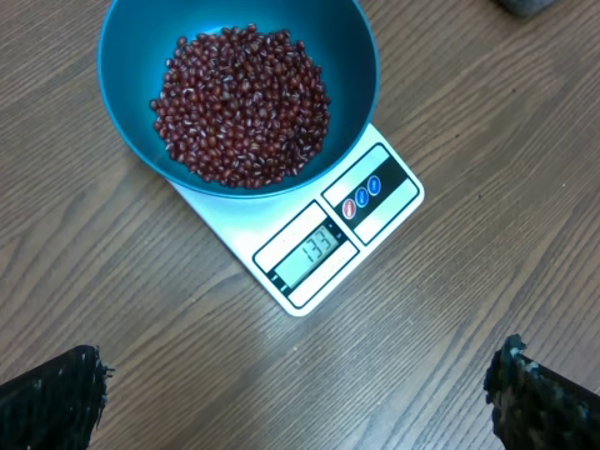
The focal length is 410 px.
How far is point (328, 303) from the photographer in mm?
327

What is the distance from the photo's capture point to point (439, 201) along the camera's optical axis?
13.90 inches

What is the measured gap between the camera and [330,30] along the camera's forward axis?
0.29 meters

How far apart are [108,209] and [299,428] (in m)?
0.23

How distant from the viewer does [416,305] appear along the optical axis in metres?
0.34

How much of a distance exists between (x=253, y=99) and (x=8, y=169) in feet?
0.66

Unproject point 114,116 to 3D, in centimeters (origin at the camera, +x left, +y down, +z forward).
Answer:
(10.3, -6.0, 22.6)

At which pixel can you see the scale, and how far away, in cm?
[331,238], 31.8 cm

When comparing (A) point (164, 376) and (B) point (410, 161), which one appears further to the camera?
(B) point (410, 161)

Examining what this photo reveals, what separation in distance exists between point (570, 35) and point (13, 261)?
21.21 inches

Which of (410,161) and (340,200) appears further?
(410,161)

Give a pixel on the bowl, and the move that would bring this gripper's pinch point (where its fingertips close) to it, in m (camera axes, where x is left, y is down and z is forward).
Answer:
[139, 50], offset (0.106, -0.149, 0.173)

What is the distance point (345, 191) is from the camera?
322 millimetres

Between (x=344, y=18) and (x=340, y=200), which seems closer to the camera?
(x=344, y=18)

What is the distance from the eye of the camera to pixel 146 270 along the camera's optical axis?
1.032 feet

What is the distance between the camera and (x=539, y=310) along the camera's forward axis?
1.145 feet

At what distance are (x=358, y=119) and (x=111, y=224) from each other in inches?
8.02

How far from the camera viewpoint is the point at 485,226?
0.35 m

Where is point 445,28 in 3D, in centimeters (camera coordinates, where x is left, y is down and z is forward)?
(-13.8, -18.6, 38.1)
